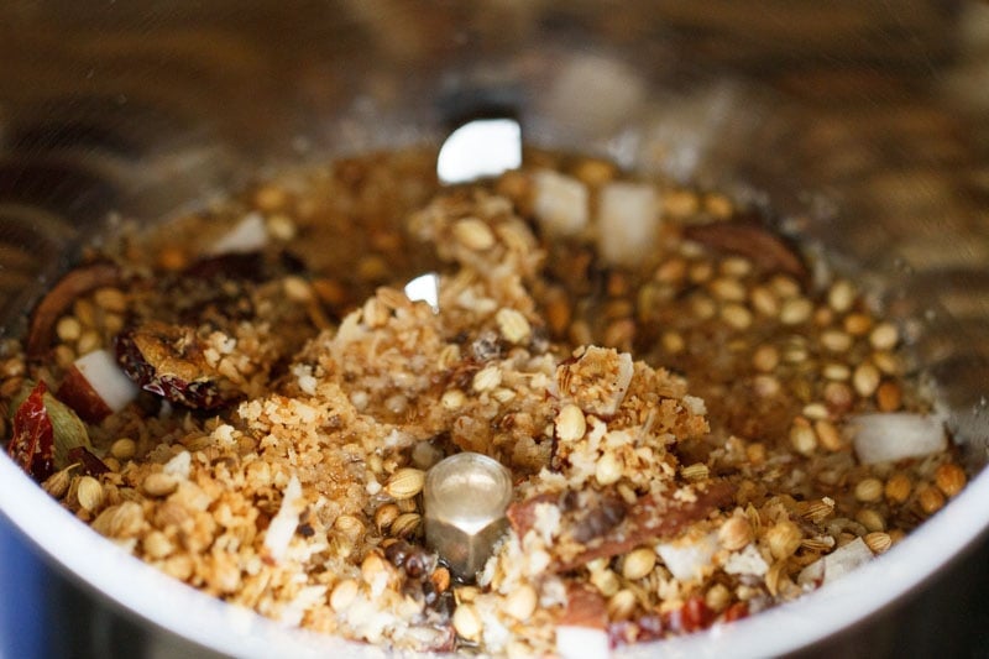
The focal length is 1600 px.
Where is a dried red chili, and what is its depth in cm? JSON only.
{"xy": [33, 435], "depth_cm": 19.5}
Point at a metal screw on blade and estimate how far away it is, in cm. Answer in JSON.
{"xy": [466, 510], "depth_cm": 18.8}
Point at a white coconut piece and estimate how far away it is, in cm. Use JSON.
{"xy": [896, 435], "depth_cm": 21.8}
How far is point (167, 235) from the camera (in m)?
0.241
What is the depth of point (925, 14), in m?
0.218
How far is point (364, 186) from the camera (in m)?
0.248
